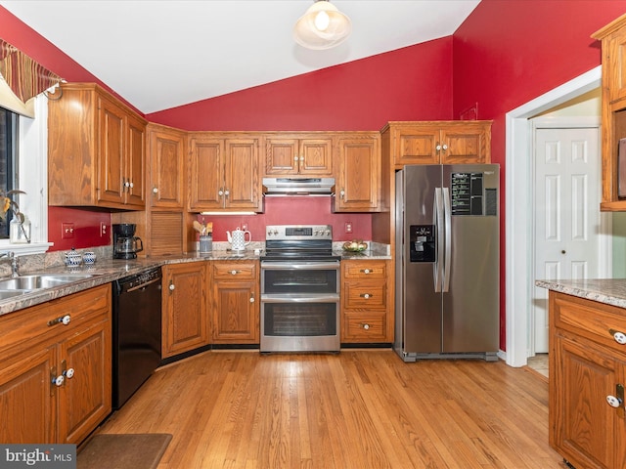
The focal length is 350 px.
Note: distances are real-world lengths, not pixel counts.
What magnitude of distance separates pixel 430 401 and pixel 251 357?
161 centimetres

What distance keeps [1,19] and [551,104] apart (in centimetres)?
361

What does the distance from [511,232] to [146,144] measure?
11.2ft

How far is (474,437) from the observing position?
1991 mm

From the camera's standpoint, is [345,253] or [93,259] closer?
[93,259]

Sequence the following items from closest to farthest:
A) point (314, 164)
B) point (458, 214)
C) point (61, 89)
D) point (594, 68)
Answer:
1. point (594, 68)
2. point (61, 89)
3. point (458, 214)
4. point (314, 164)

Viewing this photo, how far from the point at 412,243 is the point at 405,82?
2.05 m

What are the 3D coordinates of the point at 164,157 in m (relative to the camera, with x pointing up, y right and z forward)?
(0.75, -1.45, 3.41)

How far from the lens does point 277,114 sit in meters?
3.95

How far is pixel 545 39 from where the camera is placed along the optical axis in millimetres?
2506

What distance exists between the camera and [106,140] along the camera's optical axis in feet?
8.52

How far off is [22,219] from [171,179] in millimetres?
1448

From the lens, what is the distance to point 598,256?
3.23 metres

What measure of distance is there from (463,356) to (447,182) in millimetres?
1567

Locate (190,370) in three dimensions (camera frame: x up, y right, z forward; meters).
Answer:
(-1.14, -1.03, 2.92)

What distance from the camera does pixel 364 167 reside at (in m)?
3.63

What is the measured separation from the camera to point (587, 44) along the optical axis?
83.9 inches

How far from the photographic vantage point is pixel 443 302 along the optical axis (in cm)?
308

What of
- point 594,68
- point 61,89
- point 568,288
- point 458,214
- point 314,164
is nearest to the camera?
point 568,288

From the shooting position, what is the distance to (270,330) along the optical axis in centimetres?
329

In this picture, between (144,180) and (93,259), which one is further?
(144,180)

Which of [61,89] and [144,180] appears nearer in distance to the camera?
[61,89]

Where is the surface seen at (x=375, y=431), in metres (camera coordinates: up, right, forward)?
(-1.16, 0.37, 2.05)
